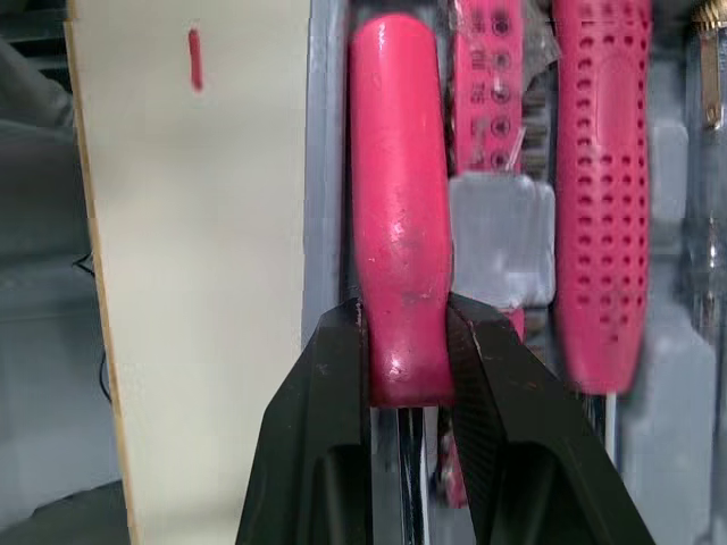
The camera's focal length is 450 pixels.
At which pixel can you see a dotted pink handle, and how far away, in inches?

(599, 172), 4.2 inches

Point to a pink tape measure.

I can't see the pink tape measure here.

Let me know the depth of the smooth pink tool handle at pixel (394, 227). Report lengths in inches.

3.6 inches.

